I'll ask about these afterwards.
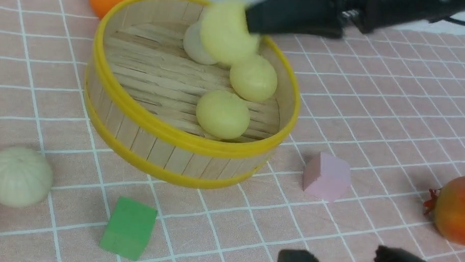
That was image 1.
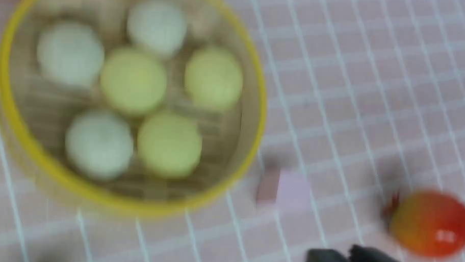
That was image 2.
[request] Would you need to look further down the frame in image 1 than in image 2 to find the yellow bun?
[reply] No.
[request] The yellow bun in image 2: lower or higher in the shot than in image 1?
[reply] Lower.
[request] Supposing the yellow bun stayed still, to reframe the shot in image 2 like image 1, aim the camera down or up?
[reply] Down.
